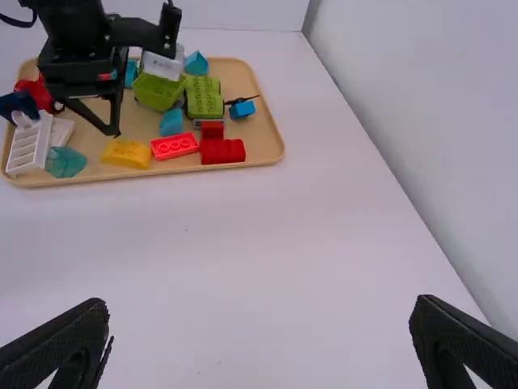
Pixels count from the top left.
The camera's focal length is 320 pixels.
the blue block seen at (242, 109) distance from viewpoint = 19.8 inches
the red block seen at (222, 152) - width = 1.4 inches
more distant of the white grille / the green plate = The green plate
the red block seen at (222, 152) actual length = 2.5 inches
